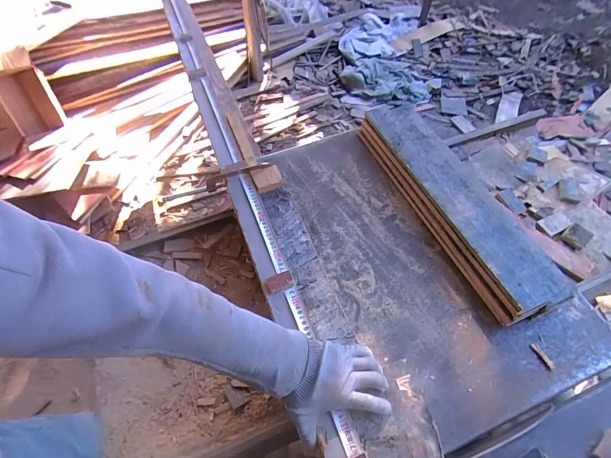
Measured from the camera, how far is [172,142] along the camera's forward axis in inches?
74.16

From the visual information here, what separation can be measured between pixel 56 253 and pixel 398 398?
51.6cm

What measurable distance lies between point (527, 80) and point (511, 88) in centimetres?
14.2

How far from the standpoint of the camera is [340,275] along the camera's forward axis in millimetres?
689

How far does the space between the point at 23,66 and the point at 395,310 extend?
1872 mm

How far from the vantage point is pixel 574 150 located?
1.815 meters

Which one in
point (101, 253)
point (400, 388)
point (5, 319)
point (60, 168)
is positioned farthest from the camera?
point (60, 168)

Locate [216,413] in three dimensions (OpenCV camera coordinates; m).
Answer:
(-0.159, 0.328, 0.604)

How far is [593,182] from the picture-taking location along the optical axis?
1.607 m

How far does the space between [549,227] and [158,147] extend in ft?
5.989

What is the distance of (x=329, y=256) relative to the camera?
71.5 cm

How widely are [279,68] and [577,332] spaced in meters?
1.981

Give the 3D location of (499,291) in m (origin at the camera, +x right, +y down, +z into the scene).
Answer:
(0.343, 0.110, 0.599)

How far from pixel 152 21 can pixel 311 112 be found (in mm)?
933

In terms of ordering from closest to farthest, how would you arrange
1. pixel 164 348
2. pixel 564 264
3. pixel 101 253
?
pixel 101 253
pixel 164 348
pixel 564 264

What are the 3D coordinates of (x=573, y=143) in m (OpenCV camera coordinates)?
(1.459, -0.465, 1.850)

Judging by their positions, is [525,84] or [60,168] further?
[525,84]

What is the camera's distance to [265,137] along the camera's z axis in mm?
1849

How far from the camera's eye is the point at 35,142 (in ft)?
5.402

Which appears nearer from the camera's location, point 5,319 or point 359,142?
point 5,319

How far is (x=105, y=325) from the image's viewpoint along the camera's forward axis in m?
0.282

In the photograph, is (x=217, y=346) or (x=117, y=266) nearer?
(x=117, y=266)

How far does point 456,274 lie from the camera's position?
685 millimetres
